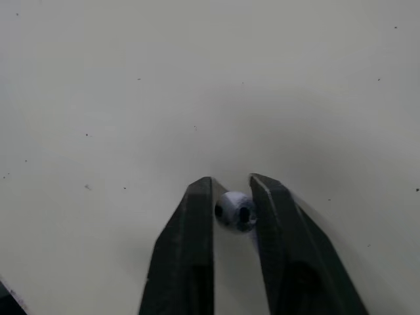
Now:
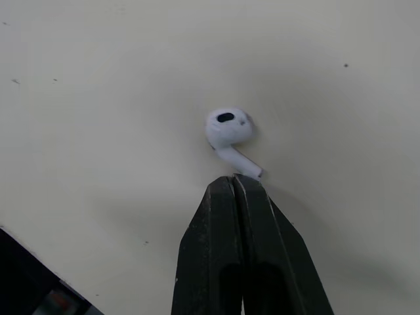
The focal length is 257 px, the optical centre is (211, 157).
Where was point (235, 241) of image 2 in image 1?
on the gripper
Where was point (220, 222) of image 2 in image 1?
on the gripper
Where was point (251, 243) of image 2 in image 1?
on the gripper
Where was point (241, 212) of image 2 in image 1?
on the gripper
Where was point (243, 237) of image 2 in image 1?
on the gripper
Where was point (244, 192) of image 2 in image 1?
on the gripper
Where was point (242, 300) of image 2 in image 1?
on the gripper
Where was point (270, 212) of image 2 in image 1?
on the gripper
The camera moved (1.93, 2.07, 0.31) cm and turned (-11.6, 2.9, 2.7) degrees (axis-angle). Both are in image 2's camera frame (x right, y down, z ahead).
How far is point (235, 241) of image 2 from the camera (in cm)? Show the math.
Match in image 1: it moves with the camera, so can't triangulate
Estimated depth: about 6.2 cm
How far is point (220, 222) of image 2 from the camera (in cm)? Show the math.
Match in image 1: it moves with the camera, so can't triangulate
Estimated depth: about 6.6 cm
